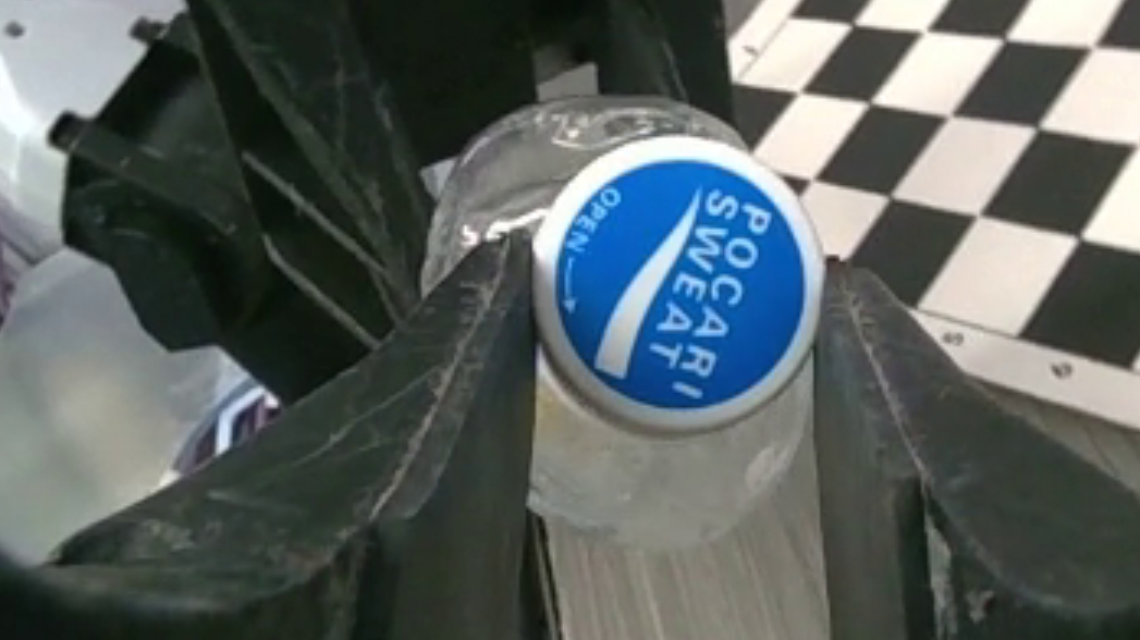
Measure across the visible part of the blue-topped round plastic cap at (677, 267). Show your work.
Actual size ≈ 2.9 cm
Edges: (677, 138), (677, 429)
Size in pixels = 429 − 138 = 291 px
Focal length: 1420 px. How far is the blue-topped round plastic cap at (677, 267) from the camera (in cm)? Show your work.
Depth = focal length × actual size / size in pixels = 1420 × 2.9 / 291 = 14.2 cm
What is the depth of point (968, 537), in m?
0.076
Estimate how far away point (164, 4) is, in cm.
76.0
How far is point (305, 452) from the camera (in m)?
0.091
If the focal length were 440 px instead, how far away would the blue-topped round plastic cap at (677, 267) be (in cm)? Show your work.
Depth = focal length × actual size / size in pixels = 440 × 2.9 / 291 = 4.4 cm
